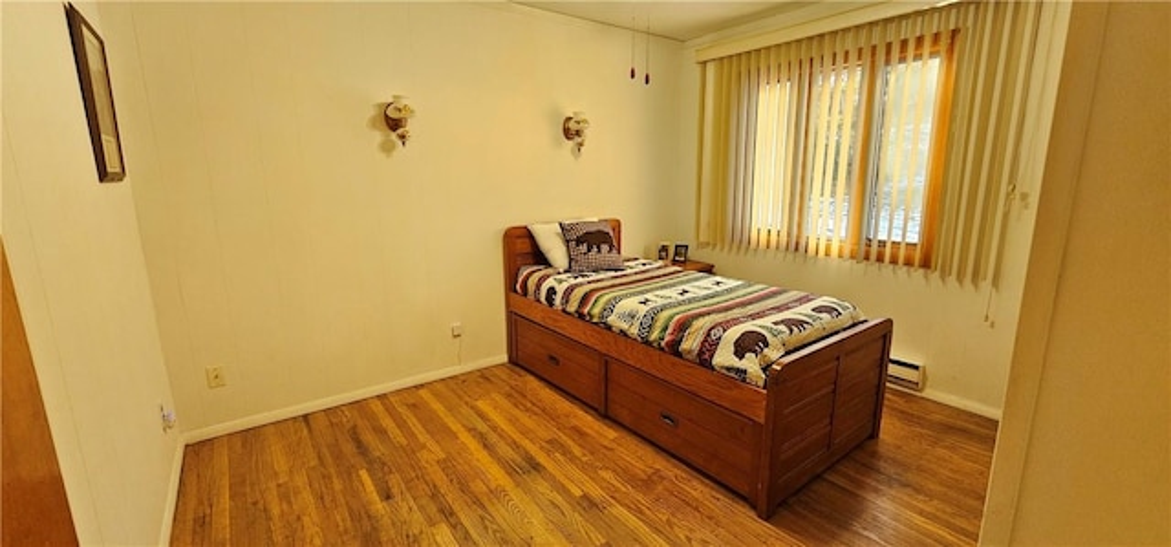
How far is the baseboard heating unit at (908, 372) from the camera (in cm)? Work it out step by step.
Opposite edges: (887, 370), (925, 379)
Actual span ≈ 22.9 cm
Apparent span = sqrt((925 - 887)^2 + (379 - 370)^2) = 39 px
Focal length ≈ 500 px
Depth = focal length * actual span / apparent span = 500 * 22.9 / 39 = 293.6 cm
